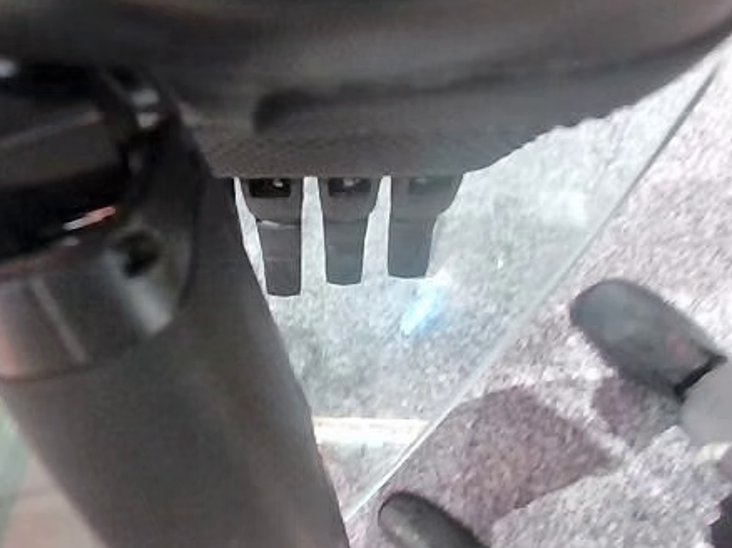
front-most of pixel <635, 421>, pixel <320, 505>	Pixel <320, 505>
distance camera to pixel <564, 81>	59 mm
pixel <644, 373> camera depth	540 mm
Distance (pixel <188, 547>, pixel <320, 505>)	26 mm
range to pixel <353, 391>	645 mm
